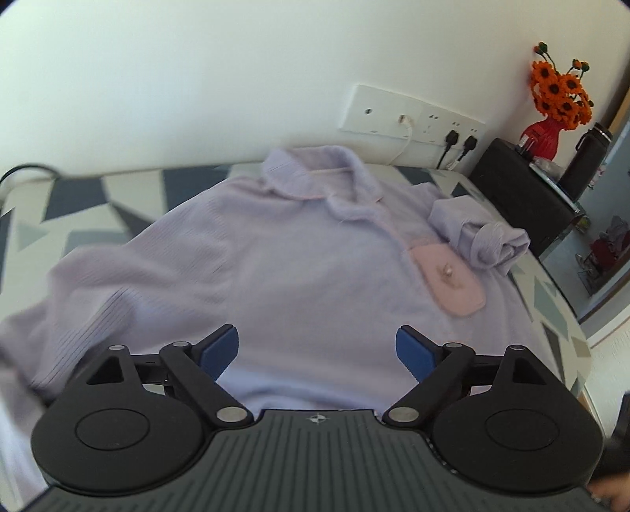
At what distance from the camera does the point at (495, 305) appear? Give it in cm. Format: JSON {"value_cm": 37.8}
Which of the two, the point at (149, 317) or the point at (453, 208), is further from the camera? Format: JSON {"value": "point at (453, 208)"}
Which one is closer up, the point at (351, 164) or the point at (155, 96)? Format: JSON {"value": "point at (155, 96)"}
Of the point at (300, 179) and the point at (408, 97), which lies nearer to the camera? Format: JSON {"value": "point at (300, 179)"}
